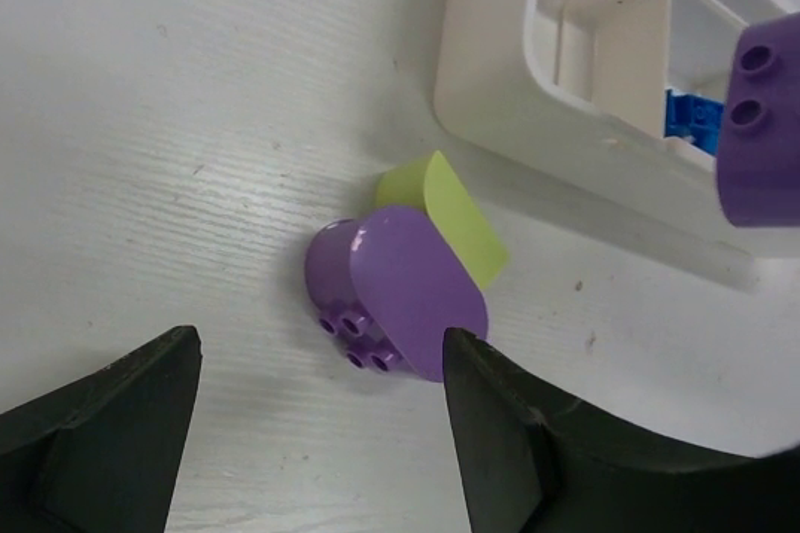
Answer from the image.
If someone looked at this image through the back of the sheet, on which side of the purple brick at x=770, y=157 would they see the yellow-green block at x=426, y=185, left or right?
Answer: Right
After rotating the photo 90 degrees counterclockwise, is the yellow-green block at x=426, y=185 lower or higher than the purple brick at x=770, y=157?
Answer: Lower
